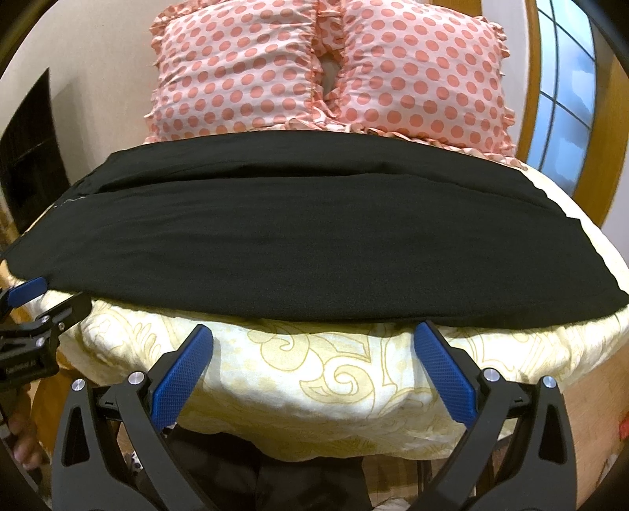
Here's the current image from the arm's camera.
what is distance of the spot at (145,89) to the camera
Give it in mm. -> That's 474 mm.
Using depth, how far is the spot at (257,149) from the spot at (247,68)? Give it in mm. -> Roughly 276 mm in a straight line.
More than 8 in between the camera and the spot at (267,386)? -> Nope
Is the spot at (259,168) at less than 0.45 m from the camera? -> Yep
